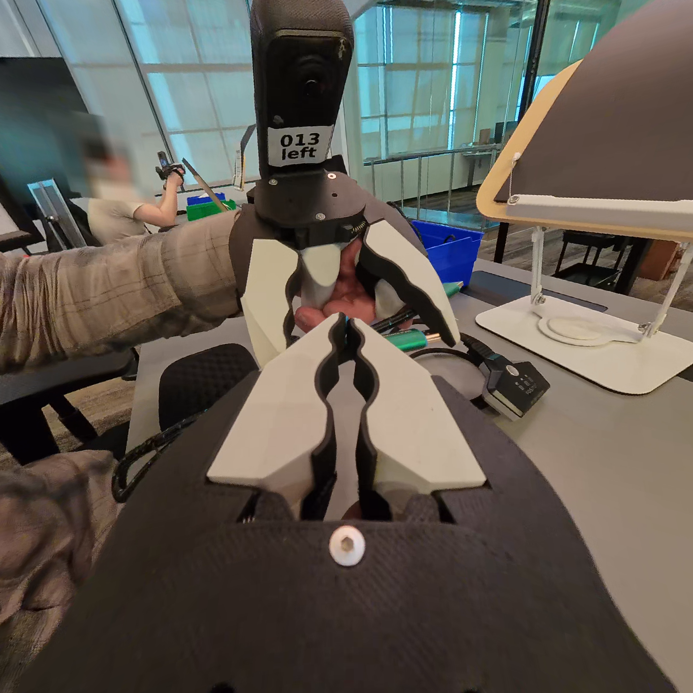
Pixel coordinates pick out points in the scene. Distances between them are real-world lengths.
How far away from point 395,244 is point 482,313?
0.363 meters

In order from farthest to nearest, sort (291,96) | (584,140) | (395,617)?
(584,140) > (291,96) > (395,617)

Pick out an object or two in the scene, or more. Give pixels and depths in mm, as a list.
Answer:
- switch (519,390): 288 mm
- plug (406,339): 157 mm
- blue bin (446,251): 512 mm

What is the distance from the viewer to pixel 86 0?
3205mm

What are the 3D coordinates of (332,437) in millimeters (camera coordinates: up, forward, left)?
(-24, 76, 4)

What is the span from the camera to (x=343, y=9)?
124mm

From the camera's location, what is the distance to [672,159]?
0.284 meters

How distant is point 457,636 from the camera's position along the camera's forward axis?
4.0 cm

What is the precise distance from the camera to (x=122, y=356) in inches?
17.58

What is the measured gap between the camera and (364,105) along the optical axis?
4654 millimetres

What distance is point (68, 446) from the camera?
128.7cm

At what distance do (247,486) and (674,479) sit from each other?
34.6 centimetres

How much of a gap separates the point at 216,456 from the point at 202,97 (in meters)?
5.611

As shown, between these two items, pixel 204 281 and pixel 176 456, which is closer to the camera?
pixel 176 456

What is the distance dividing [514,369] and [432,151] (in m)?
5.676

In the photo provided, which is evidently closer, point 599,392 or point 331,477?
point 331,477

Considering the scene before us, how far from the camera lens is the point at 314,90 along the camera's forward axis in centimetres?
14.5

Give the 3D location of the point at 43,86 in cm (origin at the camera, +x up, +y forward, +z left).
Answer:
(211.4, 236.6, 246.3)
